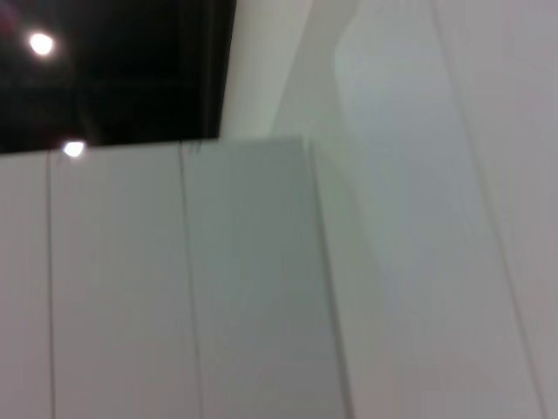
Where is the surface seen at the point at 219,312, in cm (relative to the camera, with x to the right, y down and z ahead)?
(-14.8, 22.7, 119.1)

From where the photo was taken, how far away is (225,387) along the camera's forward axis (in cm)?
116.6

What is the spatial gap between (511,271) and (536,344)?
7.9 centimetres

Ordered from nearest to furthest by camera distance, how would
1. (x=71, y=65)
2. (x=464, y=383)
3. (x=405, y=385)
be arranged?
(x=464, y=383) < (x=405, y=385) < (x=71, y=65)

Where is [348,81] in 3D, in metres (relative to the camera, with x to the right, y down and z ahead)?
(0.120, -0.245, 0.999)

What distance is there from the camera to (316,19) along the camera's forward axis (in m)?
1.165

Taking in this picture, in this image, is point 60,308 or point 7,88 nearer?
point 60,308

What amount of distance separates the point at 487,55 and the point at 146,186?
85.4 cm

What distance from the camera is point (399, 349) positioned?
888 millimetres

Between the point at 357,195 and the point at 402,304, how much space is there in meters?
0.239

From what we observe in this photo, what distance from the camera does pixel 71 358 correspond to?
113.7cm

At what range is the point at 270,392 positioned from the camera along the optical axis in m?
1.174

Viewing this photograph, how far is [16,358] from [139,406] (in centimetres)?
27.8

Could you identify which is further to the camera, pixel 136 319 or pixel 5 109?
pixel 5 109

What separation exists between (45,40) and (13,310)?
3.855 m

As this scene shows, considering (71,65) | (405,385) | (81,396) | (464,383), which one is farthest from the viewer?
(71,65)

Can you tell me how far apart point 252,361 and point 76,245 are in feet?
1.541

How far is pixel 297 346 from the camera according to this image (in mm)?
1197

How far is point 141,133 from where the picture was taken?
4.841 m

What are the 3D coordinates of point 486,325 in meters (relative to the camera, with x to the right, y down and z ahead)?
(0.243, 0.137, 0.641)

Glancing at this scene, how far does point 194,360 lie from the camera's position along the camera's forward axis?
1.166 metres

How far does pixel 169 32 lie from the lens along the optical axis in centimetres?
429.0
